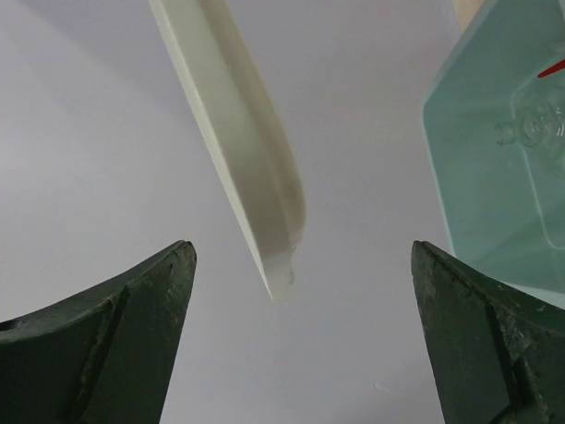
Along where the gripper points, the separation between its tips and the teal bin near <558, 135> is 25.9 centimeters.
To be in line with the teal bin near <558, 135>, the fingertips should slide 28.4 centimeters to the right.
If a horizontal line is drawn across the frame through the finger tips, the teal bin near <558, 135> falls above it.
